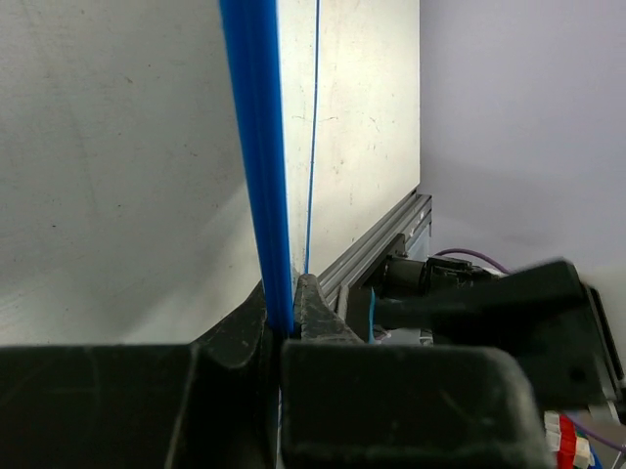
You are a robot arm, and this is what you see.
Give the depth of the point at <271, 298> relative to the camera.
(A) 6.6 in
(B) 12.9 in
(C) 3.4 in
C
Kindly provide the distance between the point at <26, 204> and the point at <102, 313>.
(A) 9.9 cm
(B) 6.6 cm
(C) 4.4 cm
B
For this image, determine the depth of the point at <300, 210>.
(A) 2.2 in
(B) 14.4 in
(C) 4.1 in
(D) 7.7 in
B
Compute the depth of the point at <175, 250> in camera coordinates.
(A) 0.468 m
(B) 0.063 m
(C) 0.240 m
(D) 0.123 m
C
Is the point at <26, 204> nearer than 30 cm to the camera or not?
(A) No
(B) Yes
B
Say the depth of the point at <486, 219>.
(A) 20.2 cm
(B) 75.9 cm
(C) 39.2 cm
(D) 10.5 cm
B
